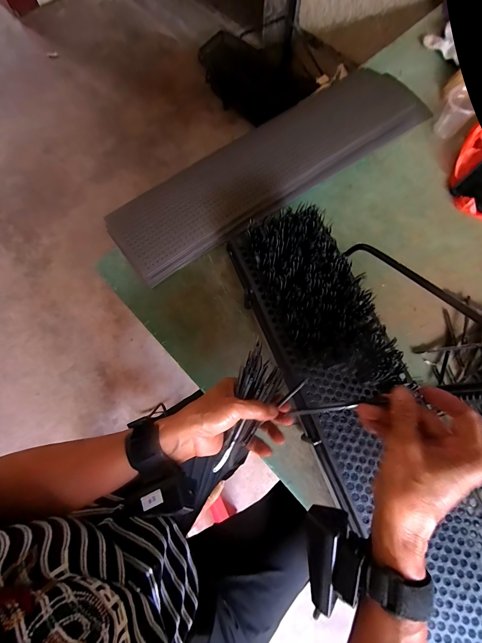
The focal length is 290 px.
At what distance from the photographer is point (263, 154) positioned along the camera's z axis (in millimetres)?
513

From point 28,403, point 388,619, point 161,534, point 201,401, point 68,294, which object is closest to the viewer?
point 388,619

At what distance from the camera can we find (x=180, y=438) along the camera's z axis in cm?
29.0

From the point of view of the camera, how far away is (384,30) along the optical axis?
0.865 metres

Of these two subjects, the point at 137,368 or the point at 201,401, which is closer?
the point at 201,401

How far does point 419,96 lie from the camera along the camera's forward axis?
623mm

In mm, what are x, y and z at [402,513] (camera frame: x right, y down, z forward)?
(119, 141, 211)

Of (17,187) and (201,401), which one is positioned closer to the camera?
(201,401)

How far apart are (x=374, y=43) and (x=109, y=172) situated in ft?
3.515

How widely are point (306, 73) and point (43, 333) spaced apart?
1.473 meters

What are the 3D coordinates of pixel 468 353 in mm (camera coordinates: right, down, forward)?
(358, 51, 451)

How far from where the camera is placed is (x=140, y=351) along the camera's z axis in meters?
1.038

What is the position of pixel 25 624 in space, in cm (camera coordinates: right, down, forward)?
(-14.0, 19.6, 18.6)

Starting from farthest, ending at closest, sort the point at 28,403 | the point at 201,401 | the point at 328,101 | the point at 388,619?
the point at 28,403 → the point at 328,101 → the point at 201,401 → the point at 388,619

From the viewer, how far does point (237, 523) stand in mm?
473

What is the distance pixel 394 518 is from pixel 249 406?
149 millimetres

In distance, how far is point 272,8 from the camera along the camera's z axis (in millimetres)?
1107

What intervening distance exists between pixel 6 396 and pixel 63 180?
84.8 centimetres

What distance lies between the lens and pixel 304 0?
100.0 cm

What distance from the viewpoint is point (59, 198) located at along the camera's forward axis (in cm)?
114.0

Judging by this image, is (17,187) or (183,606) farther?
(17,187)

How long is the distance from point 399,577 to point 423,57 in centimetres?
93.8

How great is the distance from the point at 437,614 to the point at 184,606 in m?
0.271
